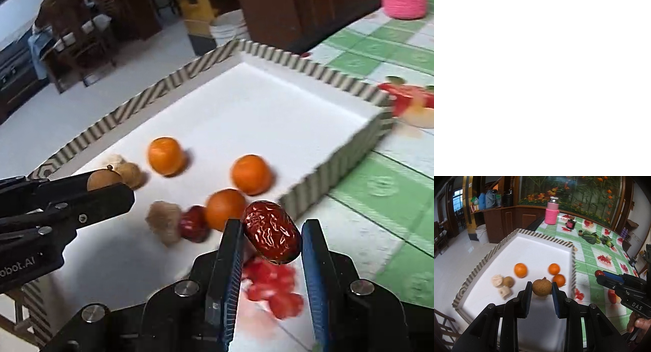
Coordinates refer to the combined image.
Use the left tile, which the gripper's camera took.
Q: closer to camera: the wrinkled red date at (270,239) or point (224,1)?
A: the wrinkled red date at (270,239)
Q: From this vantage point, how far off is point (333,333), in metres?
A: 0.067m
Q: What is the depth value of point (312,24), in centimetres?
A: 137.8cm
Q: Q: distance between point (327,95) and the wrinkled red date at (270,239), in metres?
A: 0.214m
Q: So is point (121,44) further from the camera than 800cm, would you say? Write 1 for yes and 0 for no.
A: 0
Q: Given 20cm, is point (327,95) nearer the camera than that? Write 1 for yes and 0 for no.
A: 0
